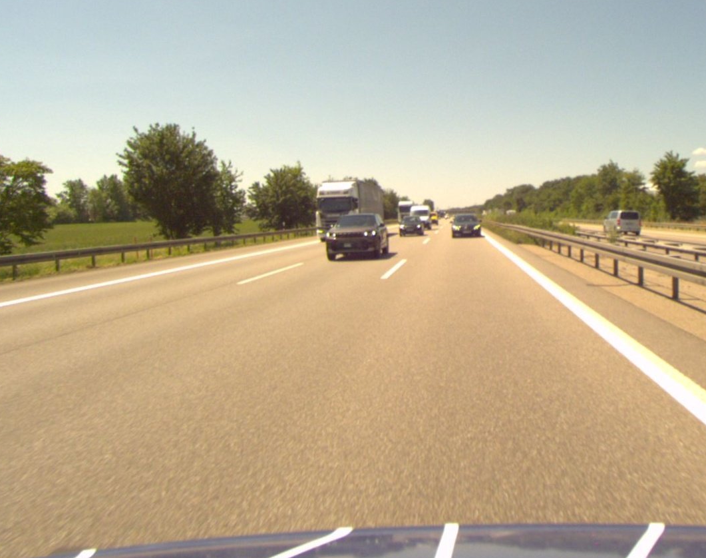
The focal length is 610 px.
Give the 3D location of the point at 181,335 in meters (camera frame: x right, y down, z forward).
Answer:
(-2.36, 0.77, 9.52)

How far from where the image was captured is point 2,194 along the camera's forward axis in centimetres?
2764

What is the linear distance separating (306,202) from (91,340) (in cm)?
5973

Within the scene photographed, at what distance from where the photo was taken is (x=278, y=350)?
796 cm

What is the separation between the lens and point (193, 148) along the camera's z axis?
41.1 metres

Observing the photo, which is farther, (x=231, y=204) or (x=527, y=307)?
(x=231, y=204)

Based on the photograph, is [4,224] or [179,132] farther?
[179,132]

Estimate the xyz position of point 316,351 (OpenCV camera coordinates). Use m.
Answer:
(-0.36, 0.87, 7.85)

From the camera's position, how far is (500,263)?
1822cm

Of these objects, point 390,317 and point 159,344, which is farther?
point 390,317

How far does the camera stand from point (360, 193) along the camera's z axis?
41.8 m

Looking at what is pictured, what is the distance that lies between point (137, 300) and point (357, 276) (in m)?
5.43

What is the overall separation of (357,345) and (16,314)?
8177 millimetres

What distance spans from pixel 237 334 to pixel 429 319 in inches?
112

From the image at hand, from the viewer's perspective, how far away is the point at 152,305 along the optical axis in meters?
13.0

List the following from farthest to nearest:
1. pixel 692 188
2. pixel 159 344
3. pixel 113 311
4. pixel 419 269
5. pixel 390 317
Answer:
pixel 692 188 > pixel 419 269 > pixel 113 311 > pixel 390 317 > pixel 159 344

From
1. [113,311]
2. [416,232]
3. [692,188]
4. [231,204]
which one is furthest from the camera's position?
[692,188]

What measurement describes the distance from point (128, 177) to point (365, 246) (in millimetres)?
24159

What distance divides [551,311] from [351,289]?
5.42 m

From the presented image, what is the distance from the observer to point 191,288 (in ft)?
52.3

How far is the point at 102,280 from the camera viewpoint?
761 inches

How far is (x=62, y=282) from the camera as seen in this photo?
62.8 feet

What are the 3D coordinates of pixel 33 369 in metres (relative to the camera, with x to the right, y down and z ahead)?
(-3.61, 1.01, 7.98)
